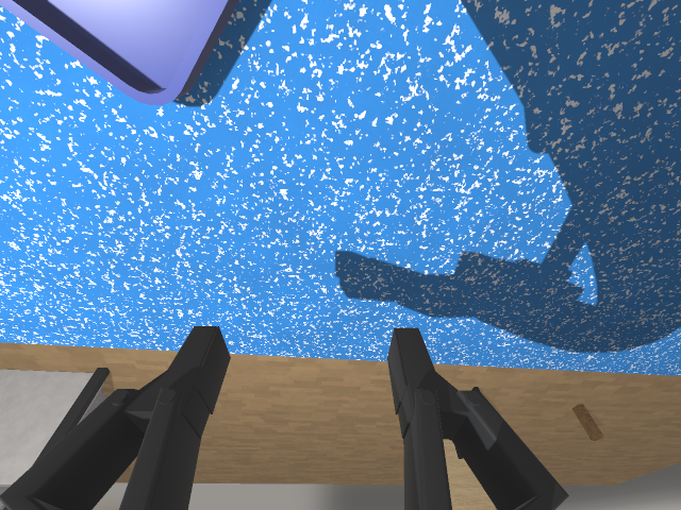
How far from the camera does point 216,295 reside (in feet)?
0.75

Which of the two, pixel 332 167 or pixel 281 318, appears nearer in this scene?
pixel 332 167

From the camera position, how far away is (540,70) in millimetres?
136

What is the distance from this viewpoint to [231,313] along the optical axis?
9.59 inches

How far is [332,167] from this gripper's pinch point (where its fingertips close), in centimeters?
9.7

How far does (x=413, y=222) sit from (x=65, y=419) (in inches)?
85.86

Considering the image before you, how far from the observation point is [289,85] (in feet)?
0.45

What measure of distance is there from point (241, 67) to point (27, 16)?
75 millimetres

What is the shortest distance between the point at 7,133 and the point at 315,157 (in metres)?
0.16

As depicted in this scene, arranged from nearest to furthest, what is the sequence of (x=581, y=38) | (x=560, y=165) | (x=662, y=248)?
(x=581, y=38), (x=560, y=165), (x=662, y=248)

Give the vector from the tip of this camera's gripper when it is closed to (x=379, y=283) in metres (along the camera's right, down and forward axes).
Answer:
(0.044, -0.016, 0.100)

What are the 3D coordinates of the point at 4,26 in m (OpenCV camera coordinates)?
(-0.141, -0.096, 0.121)

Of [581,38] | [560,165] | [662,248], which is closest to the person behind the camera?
[581,38]

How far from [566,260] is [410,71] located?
0.18m

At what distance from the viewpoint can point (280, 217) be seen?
0.18 meters

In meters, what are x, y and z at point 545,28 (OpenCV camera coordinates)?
(0.089, -0.099, 0.125)

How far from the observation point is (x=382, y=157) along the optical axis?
16.1 cm

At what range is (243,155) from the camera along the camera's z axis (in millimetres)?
158

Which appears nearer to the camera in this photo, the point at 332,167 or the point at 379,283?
the point at 332,167

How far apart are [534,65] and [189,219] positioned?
0.20 m

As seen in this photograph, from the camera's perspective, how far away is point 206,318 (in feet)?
0.81

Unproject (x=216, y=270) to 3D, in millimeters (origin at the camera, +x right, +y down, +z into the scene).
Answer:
(-91, 11, 212)

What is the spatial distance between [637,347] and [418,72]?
356 mm

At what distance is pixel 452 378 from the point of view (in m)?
1.93

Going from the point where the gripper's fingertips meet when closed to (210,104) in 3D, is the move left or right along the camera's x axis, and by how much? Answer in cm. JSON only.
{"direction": "left", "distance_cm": 5.0}

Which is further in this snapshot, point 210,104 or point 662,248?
point 662,248
